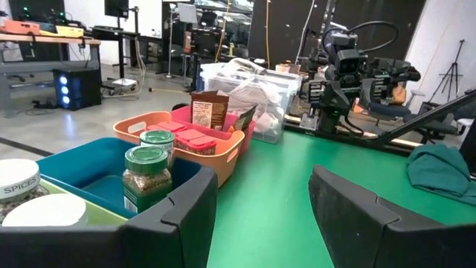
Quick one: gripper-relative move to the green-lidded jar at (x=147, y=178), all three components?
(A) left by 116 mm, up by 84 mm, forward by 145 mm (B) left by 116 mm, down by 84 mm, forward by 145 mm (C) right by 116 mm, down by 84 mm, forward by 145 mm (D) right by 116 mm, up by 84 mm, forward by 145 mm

(B)

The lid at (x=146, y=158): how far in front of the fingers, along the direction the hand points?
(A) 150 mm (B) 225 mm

(A)

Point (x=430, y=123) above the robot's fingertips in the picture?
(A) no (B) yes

(B)

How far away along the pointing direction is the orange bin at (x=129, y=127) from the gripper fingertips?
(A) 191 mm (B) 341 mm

(B)

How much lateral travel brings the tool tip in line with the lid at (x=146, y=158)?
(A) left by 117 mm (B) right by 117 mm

(A)

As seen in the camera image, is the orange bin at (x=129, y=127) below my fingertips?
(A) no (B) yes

(A)

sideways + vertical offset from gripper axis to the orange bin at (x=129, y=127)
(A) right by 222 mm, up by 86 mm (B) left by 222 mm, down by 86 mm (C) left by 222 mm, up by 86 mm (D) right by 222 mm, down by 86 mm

(B)

